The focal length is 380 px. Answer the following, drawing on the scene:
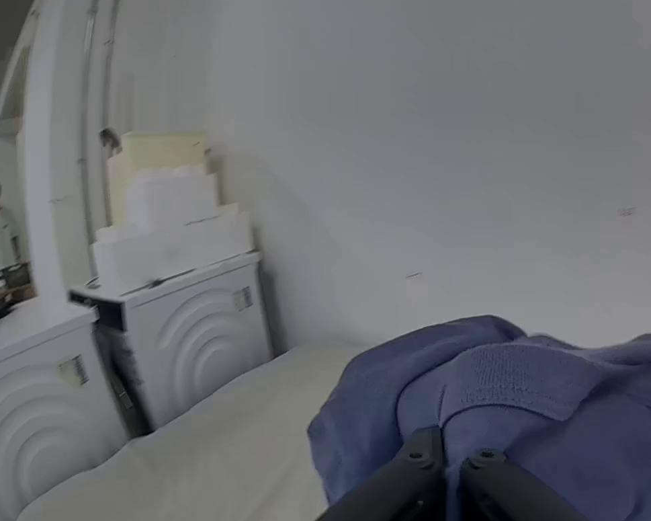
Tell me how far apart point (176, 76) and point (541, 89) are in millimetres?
1770

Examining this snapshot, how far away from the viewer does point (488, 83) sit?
3.061ft

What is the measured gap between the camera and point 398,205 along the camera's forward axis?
1188mm

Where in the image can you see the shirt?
(539, 396)

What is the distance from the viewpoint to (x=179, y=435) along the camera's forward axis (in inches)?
35.68

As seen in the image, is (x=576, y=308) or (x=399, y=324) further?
(x=399, y=324)

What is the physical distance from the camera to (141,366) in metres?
1.041

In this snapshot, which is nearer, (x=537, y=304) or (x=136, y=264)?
(x=537, y=304)

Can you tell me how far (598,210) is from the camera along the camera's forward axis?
2.679 ft

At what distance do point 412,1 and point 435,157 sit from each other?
20.83 inches

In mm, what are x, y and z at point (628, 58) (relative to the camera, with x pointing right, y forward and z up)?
(742, 676, 558)

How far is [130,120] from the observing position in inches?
71.72

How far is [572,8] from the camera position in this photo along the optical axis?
73.6 centimetres

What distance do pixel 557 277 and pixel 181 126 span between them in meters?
1.834

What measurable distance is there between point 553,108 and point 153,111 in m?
1.970

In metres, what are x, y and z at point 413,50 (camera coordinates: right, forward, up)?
(0.233, 1.049, 0.653)

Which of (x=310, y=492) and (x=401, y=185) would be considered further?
(x=401, y=185)

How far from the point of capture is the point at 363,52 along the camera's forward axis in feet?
3.796
